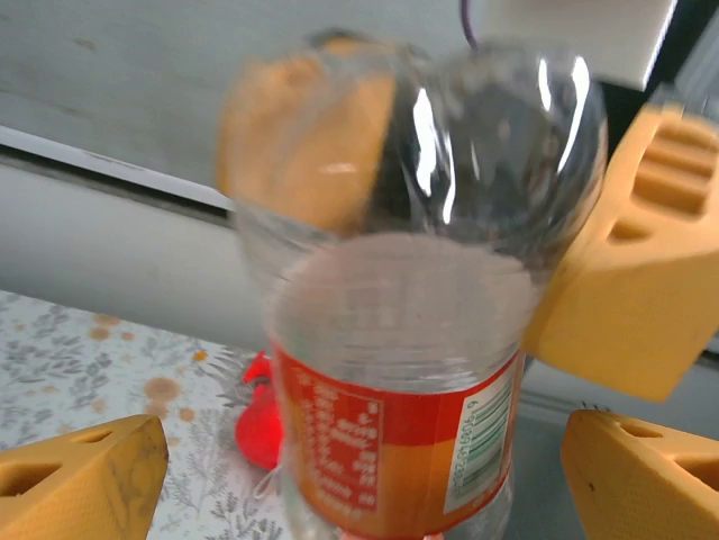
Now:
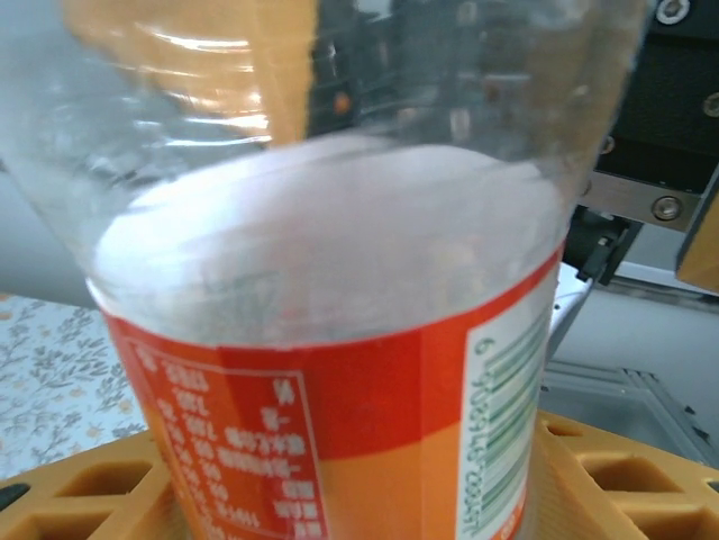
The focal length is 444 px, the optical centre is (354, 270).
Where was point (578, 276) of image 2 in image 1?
hidden
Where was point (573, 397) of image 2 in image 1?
[535, 426]
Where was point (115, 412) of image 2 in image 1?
[88, 411]
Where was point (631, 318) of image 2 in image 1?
hidden
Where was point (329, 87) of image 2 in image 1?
moved
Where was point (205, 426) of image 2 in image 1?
moved
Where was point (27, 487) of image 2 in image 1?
on the gripper
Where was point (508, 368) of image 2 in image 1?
moved
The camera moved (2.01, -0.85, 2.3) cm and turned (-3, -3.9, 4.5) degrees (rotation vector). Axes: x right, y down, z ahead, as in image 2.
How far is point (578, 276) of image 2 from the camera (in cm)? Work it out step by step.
Match in image 1: hidden, so can't triangulate
Depth by eye ~ 42.9 cm
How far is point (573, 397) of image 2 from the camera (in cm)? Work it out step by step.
Match in image 1: (535, 426)
Lens distortion: small
With the camera's turn undone = (535, 426) rotated by (3, 3.9, -4.5) degrees = (579, 389)
Parallax in y = 389 - 397 = -8 px, too small to triangulate
Depth by eye ~ 77.7 cm
